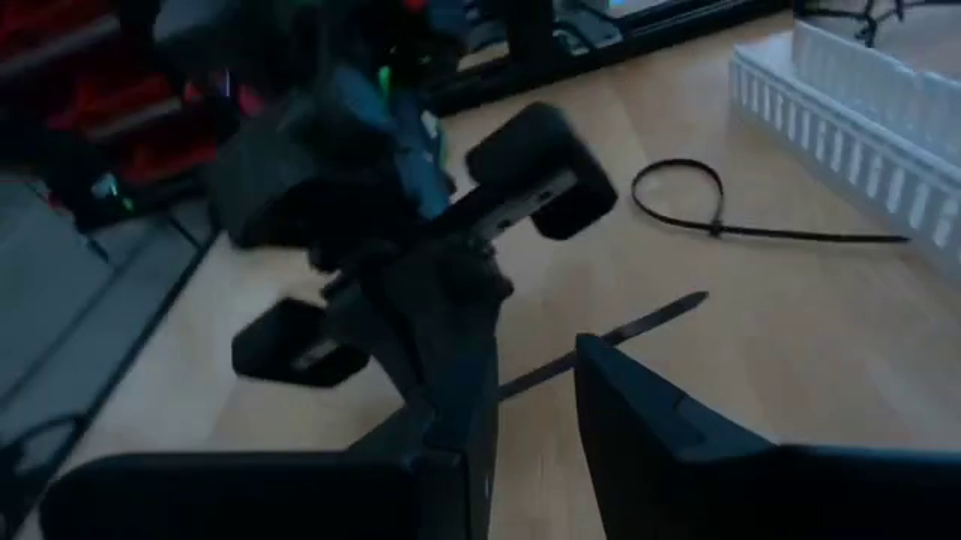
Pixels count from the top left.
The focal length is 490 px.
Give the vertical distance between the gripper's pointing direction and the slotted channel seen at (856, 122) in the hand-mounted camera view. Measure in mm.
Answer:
Up by 40 millimetres.
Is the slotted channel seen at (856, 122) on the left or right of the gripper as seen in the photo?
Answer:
Right.
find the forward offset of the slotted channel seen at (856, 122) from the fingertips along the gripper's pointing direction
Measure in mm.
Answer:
160 millimetres.
